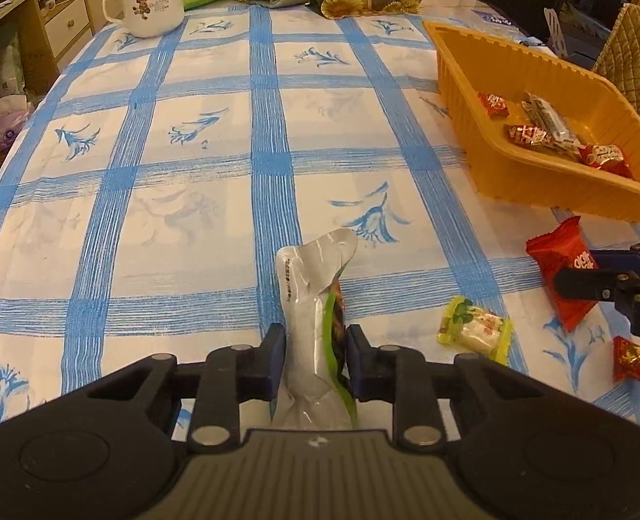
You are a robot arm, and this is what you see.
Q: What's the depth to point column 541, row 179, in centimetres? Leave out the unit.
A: 21.8
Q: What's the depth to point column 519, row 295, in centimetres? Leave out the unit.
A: 21.0
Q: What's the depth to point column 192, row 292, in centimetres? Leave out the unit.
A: 19.5
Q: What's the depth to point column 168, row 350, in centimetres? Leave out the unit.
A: 17.5
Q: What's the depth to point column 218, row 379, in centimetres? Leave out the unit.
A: 8.2
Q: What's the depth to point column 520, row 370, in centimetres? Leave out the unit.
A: 18.3
